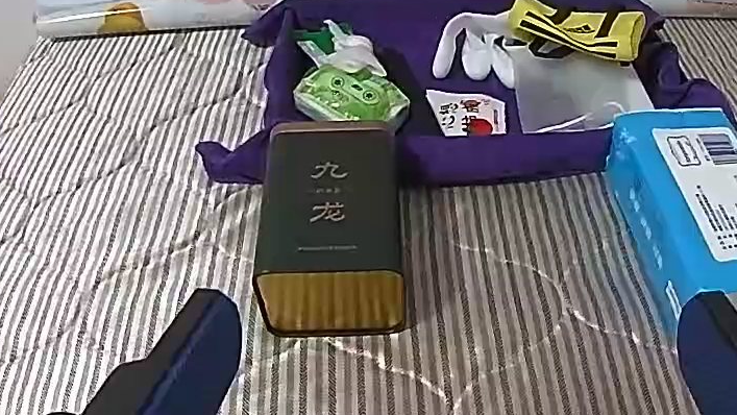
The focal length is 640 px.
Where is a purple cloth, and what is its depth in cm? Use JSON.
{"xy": [470, 161], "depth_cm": 43.1}
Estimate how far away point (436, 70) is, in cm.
53.1
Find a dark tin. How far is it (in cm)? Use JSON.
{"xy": [327, 227], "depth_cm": 33.4}
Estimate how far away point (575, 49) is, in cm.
50.0
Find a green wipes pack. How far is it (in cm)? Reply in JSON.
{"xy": [351, 94], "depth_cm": 46.2}
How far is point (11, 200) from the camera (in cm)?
40.6
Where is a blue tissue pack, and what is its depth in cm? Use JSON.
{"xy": [712, 218], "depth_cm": 35.8}
